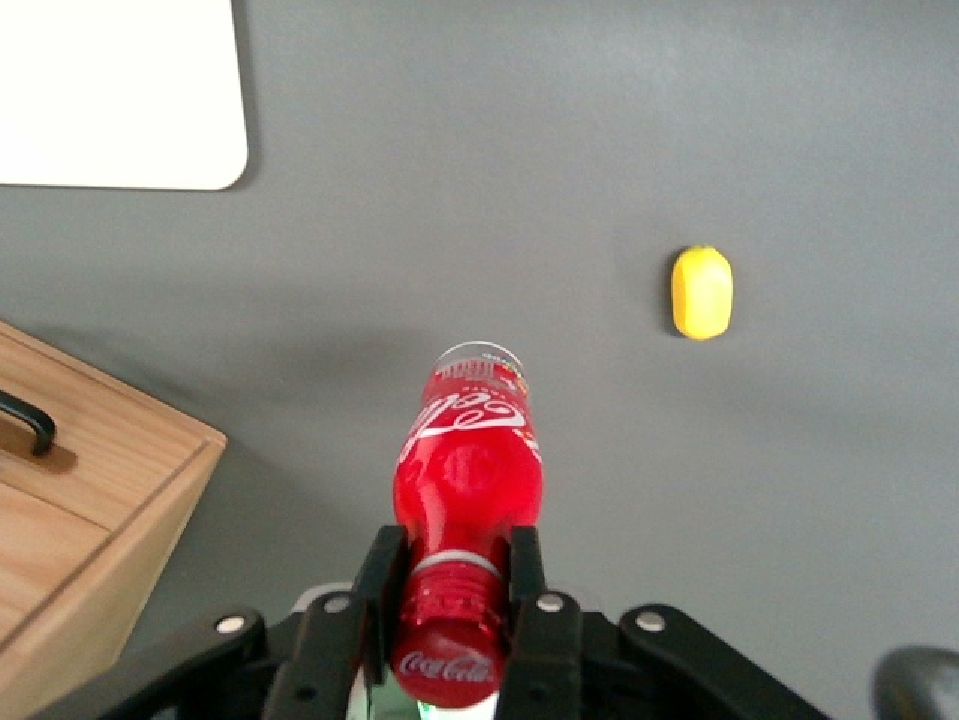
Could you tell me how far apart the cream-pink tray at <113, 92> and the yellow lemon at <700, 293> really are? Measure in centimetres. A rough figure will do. About 51 cm.
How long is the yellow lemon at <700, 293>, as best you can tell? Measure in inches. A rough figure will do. About 3 in.
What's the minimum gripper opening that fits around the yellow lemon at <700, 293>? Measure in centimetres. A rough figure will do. About 5 cm.
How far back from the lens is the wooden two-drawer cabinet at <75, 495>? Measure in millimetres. About 425 mm.
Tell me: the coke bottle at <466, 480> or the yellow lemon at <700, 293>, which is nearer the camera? The coke bottle.
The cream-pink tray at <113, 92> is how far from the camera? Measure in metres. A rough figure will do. About 0.46 m.
